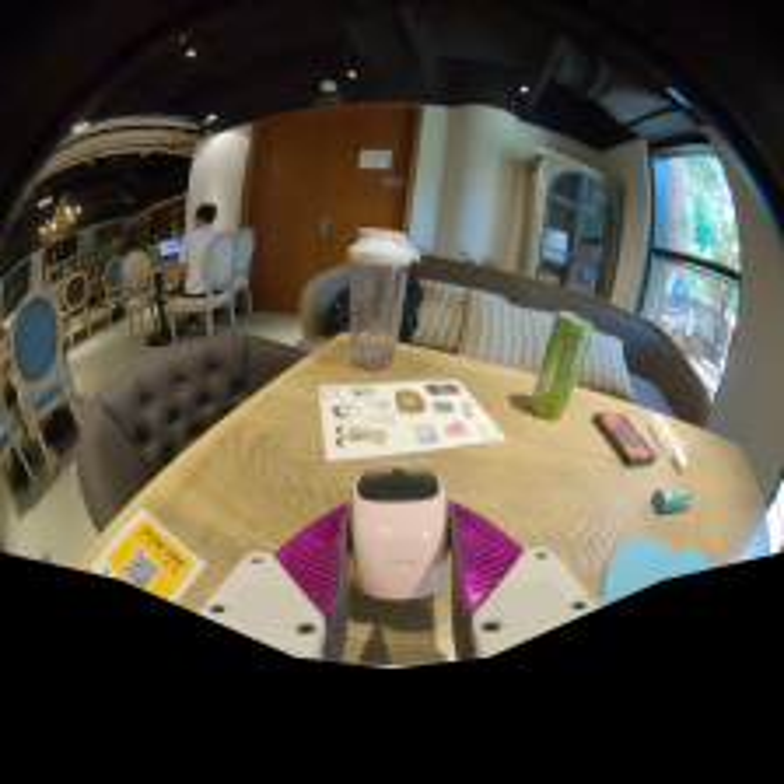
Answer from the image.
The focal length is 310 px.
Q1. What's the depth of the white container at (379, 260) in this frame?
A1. About 0.398m

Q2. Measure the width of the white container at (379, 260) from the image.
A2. About 0.079m

